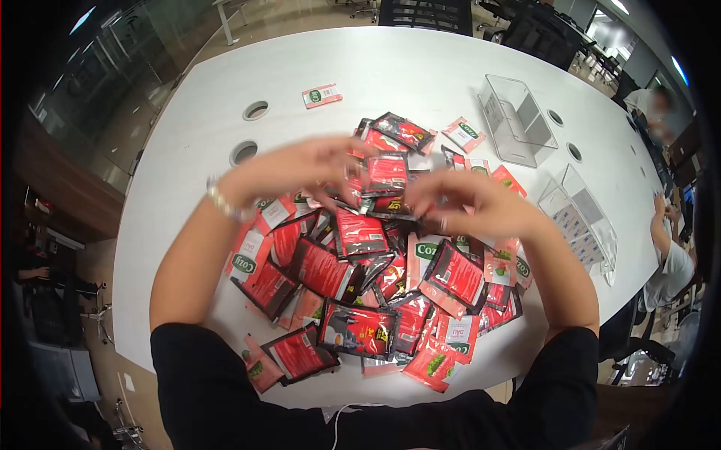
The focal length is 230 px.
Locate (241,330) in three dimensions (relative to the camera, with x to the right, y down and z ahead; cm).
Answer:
(-16.7, 15.1, 27.3)

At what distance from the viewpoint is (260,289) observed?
0.289 m

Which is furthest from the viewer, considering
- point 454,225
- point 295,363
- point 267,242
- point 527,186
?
point 527,186

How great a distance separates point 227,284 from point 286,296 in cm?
10.3

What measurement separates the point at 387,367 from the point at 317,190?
245 millimetres

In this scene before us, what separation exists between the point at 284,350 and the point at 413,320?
17.7 cm

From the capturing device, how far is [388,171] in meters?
0.321

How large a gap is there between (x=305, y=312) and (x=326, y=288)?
47mm

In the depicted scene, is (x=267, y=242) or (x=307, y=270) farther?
(x=267, y=242)

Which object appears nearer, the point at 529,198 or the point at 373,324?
the point at 373,324

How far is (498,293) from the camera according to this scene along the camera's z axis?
0.276 meters

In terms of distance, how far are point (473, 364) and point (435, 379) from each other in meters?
0.060

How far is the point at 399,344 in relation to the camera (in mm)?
257

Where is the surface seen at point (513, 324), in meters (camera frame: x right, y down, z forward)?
(0.236, 0.152, 0.269)

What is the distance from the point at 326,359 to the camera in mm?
255

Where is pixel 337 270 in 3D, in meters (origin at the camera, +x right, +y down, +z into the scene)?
(-0.026, 0.055, 0.274)

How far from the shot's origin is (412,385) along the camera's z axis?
24.7 cm

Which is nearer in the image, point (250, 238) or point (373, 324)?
point (373, 324)

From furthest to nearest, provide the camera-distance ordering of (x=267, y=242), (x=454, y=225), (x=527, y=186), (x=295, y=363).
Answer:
(x=527, y=186)
(x=267, y=242)
(x=295, y=363)
(x=454, y=225)

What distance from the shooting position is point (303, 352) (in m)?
0.261

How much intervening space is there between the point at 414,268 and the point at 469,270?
78 millimetres

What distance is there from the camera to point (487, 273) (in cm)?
28.1

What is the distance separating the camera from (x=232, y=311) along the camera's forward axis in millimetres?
284
